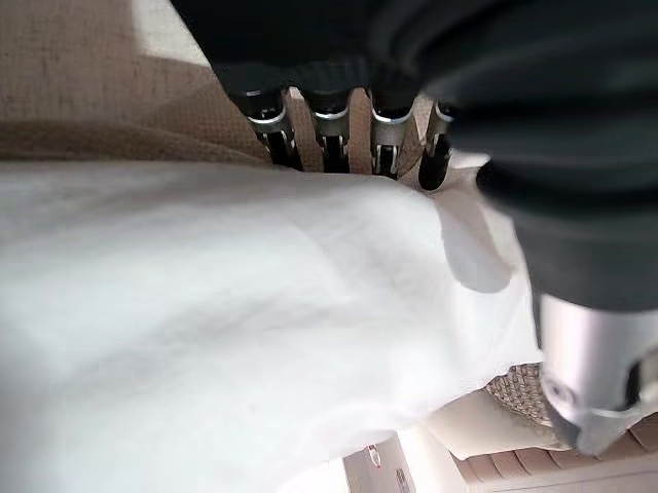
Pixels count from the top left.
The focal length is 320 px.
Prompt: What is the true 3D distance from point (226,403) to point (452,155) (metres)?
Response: My estimate is 0.149 meters.

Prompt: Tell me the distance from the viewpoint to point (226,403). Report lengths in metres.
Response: About 0.127 meters from the camera.

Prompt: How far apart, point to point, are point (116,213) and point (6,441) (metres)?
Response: approx 0.081 meters

